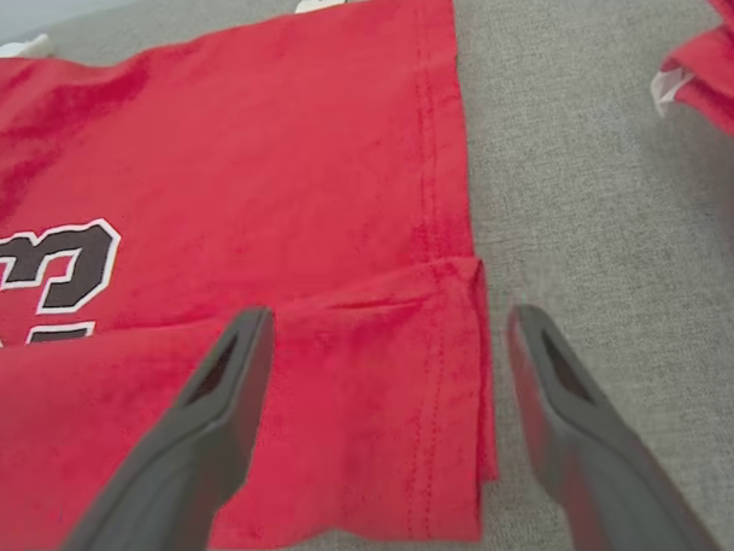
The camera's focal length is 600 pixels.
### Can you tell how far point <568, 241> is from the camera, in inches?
7.6

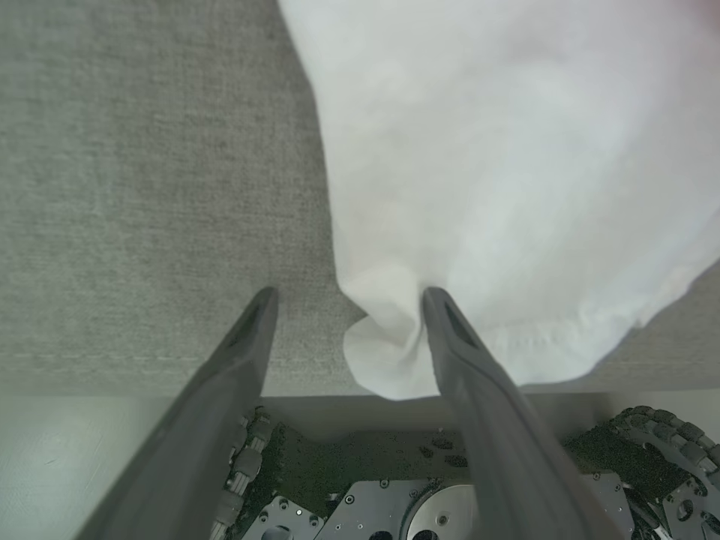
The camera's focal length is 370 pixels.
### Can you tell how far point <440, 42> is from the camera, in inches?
3.0

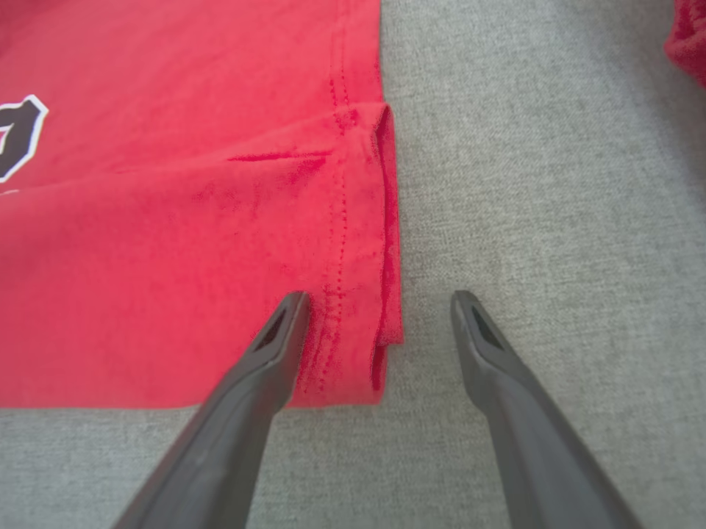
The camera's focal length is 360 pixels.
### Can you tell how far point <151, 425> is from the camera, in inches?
4.4

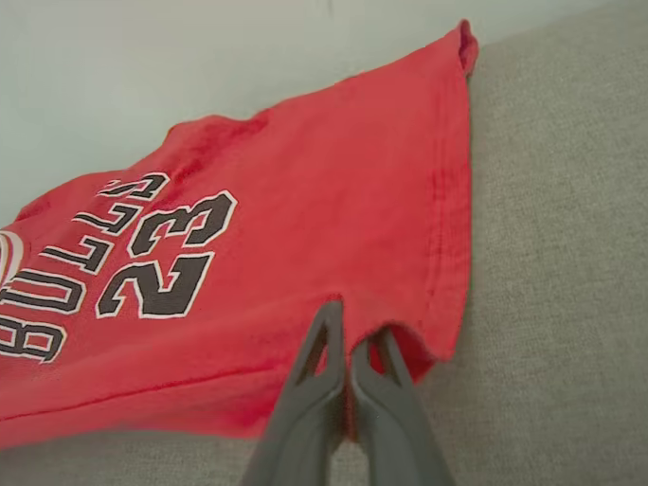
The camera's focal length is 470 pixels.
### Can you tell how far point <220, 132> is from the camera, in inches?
13.8

